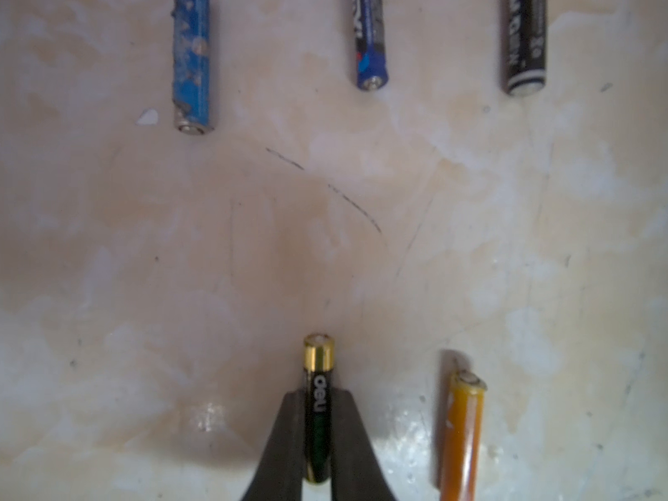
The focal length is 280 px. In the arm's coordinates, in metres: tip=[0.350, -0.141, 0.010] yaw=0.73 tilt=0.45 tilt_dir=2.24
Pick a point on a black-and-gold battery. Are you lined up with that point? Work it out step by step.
Black-and-gold battery: at (318, 360)
Going straight down, the gripper lands at: (315, 406)
Error right in the image ≈ 0.001 m
Error up in the image ≈ 0.016 m
Image right, in the arm's axes = (cos(yaw), sin(yaw)) = (cos(0.73), sin(0.73)) = (0.745, 0.667)
Image up, in the arm's axes = (-sin(yaw), cos(yaw)) = (-0.667, 0.745)
Move = error right * image right + error up * image up = 0.001 * (0.745, 0.667) + 0.016 * (-0.667, 0.745) = (-0.010, 0.013) m
Target = tip + move = (0.350, -0.141) + (-0.010, 0.013) = (0.340, -0.128) m
Distance to move = sqrt((-0.010)^2 + 0.013^2) = 0.016 m
Lined up (within 0.02 m)? 0.016 < 0.02, so yes
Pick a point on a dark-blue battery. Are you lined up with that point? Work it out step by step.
Dark-blue battery: at (370, 52)
Going straight down, the gripper lands at: (315, 406)
Error right in the image ≈ 0.017 m
Error up in the image ≈ 0.106 m
Image right, in the arm's axes = (cos(yaw), sin(yaw)) = (cos(0.73), sin(0.73)) = (0.745, 0.667)
Image up, in the arm's axes = (-sin(yaw), cos(yaw)) = (-0.667, 0.745)
Move = error right * image right + error up * image up = 0.017 * (0.745, 0.667) + 0.106 * (-0.667, 0.745) = (-0.058, 0.090) m
Target = tip + move = (0.350, -0.141) + (-0.058, 0.090) = (0.292, -0.051) m
Distance to move = sqrt((-0.058)^2 + 0.090^2) = 0.107 m
Lined up (within 0.02 m)? 0.107 >= 0.02, so no
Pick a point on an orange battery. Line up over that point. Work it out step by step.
Orange battery: at (463, 433)
Going straight down, the gripper lands at: (315, 406)
Error right in the image ≈ 0.049 m
Error up in the image ≈ -0.007 m
Image right, in the arm's axes = (cos(yaw), sin(yaw)) = (cos(0.73), sin(0.73)) = (0.745, 0.667)
Image up, in the arm's axes = (-sin(yaw), cos(yaw)) = (-0.667, 0.745)
Move = error right * image right + error up * image up = 0.049 * (0.745, 0.667) + (-0.007) * (-0.667, 0.745) = (0.041, 0.027) m
Target = tip + move = (0.350, -0.141) + (0.041, 0.027) = (0.391, -0.114) m
Distance to move = sqrt(0.041^2 + 0.027^2) = 0.049 m
Lined up before moving (within 0.02 m)? 0.049 >= 0.02, so no
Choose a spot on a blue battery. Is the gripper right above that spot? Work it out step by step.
Blue battery: at (193, 65)
Going straight down, the gripper lands at: (315, 406)
Error right in the image ≈ -0.037 m
Error up in the image ≈ 0.103 m
Image right, in the arm's axes = (cos(yaw), sin(yaw)) = (cos(0.73), sin(0.73)) = (0.745, 0.667)
Image up, in the arm's axes = (-sin(yaw), cos(yaw)) = (-0.667, 0.745)
Move = error right * image right + error up * image up = -0.037 * (0.745, 0.667) + 0.103 * (-0.667, 0.745) = (-0.096, 0.052) m
Target = tip + move = (0.350, -0.141) + (-0.096, 0.052) = (0.254, -0.089) m
Distance to move = sqrt((-0.096)^2 + 0.052^2) = 0.109 m
Lined up (within 0.02 m)? 0.109 >= 0.02, so no
